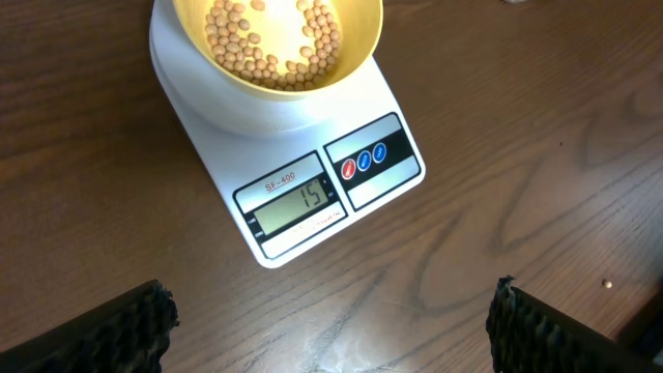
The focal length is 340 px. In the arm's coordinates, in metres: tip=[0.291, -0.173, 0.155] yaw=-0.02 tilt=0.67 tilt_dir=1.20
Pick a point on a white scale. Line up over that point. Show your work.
White scale: pixel (305, 176)
Where the gripper would land: (276, 267)
Offset right in the picture ≈ 0.017 m
Offset up in the picture ≈ 0.064 m
Picture right, in the arm's axes = (cos(yaw), sin(yaw)) = (cos(-0.02), sin(-0.02)) = (1.000, -0.020)
Picture up, in the arm's axes = (-sin(yaw), cos(yaw)) = (0.020, 1.000)
Move = offset right × picture right + offset up × picture up = 0.017 × (1.000, -0.020) + 0.064 × (0.020, 1.000) = (0.018, 0.064) m
New position = tip + move = (0.291, -0.173) + (0.018, 0.064) = (0.309, -0.109) m
Length of the move = √(0.018² + 0.064²) = 0.066 m
Already lined up (within 0.02 m)? 0.066 ≥ 0.02, so no
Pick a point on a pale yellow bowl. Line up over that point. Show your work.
Pale yellow bowl: pixel (280, 22)
Where the gripper would land: (276, 267)
Offset right in the picture ≈ -0.008 m
Offset up in the picture ≈ 0.164 m
Picture right, in the arm's axes = (cos(yaw), sin(yaw)) = (cos(-0.02), sin(-0.02)) = (1.000, -0.020)
Picture up, in the arm's axes = (-sin(yaw), cos(yaw)) = (0.020, 1.000)
Move = offset right × picture right + offset up × picture up = -0.008 × (1.000, -0.020) + 0.164 × (0.020, 1.000) = (-0.005, 0.164) m
New position = tip + move = (0.291, -0.173) + (-0.005, 0.164) = (0.286, -0.009) m
Length of the move = √((-0.005)² + 0.164²) = 0.164 m
Already lined up (within 0.02 m)? 0.164 ≥ 0.02, so no
